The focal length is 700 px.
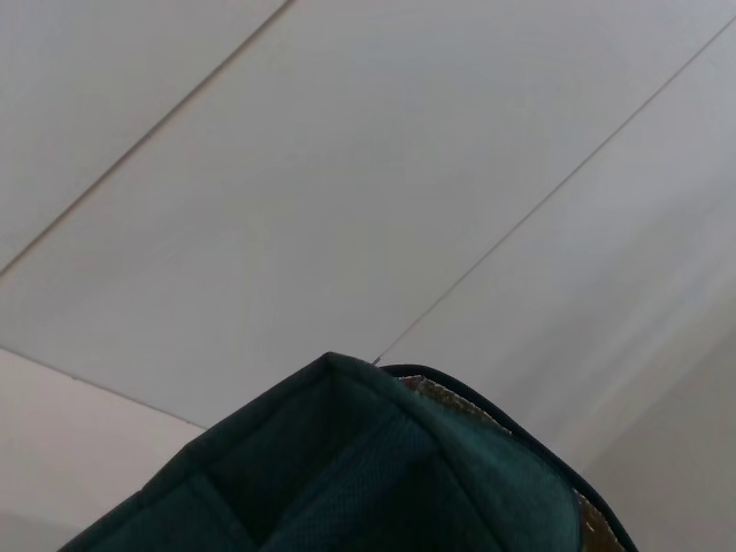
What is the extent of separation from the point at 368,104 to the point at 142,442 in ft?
0.920

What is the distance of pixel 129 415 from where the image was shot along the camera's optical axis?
0.510 meters

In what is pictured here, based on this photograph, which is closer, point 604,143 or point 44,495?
point 44,495

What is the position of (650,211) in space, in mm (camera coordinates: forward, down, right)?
(858, -83, 351)

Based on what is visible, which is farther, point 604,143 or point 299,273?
point 604,143

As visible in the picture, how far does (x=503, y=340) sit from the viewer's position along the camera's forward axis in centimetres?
84.8

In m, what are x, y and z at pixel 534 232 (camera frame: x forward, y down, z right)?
(0.720, -0.048, 0.177)

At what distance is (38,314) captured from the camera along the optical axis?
0.426 meters

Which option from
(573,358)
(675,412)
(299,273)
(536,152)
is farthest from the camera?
(675,412)

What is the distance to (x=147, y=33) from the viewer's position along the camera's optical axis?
354 mm

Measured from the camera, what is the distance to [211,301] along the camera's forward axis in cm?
50.6

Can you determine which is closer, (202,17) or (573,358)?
(202,17)

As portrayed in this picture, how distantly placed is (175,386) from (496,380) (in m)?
0.491

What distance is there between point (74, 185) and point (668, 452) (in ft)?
5.110

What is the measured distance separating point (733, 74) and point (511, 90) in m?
0.356

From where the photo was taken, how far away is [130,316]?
0.470 meters

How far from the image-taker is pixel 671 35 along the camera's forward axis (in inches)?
24.92

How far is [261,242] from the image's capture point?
495mm

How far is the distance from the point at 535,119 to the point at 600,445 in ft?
3.630

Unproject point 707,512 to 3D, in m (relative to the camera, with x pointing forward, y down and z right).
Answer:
(1.555, 0.514, 0.762)

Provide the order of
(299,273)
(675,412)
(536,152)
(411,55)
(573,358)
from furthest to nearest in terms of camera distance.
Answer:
(675,412) → (573,358) → (536,152) → (299,273) → (411,55)

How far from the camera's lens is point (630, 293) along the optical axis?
1012mm

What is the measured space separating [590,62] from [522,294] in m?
0.288
